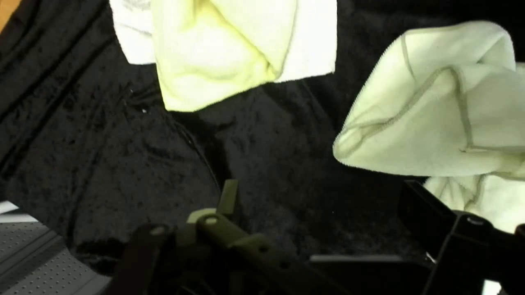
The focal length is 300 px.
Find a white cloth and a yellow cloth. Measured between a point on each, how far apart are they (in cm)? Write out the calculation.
White cloth: at (434, 123), depth ~ 31.7 cm
Yellow cloth: at (221, 38), depth ~ 33.5 cm
Offset across the image ~ 24.7 cm
Depth offset = 33.5 - 31.7 = 1.8 cm
Total distance = sqrt(offset across the image**2 + depth offset**2) = sqrt(24.7**2 + 1.8**2) = 24.8 cm
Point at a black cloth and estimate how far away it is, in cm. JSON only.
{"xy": [115, 164], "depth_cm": 41.5}
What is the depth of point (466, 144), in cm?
30.8
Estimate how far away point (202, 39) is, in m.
0.341
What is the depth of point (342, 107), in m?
0.352
